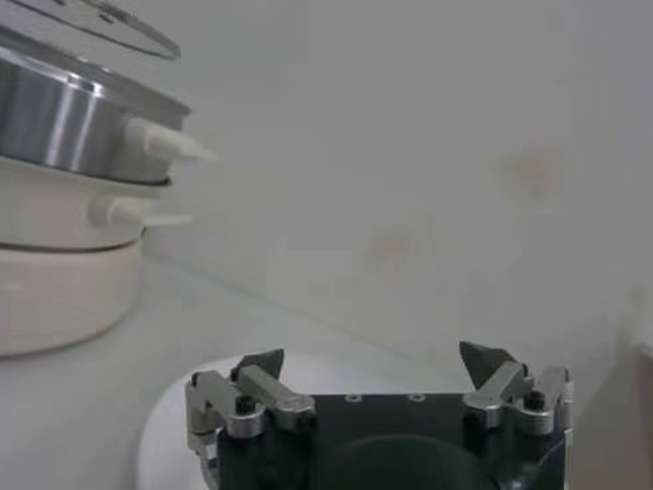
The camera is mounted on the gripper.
Prompt: quick check: the steamer @ column 27, row 115 or the spot at pixel column 180, row 64 closer to cam?
Response: steamer @ column 27, row 115

Prompt: quick check: the spot at pixel column 67, row 273 or the spot at pixel column 593, row 171 closer to cam?
Response: spot at pixel column 67, row 273

Prompt: quick check: the spot at pixel column 575, row 169 or the spot at pixel column 92, row 401 closer to cam?
Response: spot at pixel column 92, row 401

Prompt: Could you work out the distance between the spot at pixel column 575, row 169 and the spot at pixel column 373, row 132? Report lengths in centimeters. Number only.
Response: 29.0

Prompt: what is distance of the spot at pixel column 373, row 132 to the camera
Report lengths in centimeters. Number only.
Response: 62.2

Prompt: I want to know how far the spot at pixel column 200, row 115 is from the camera. Report lengths in centimeters. Number only.
Response: 66.1

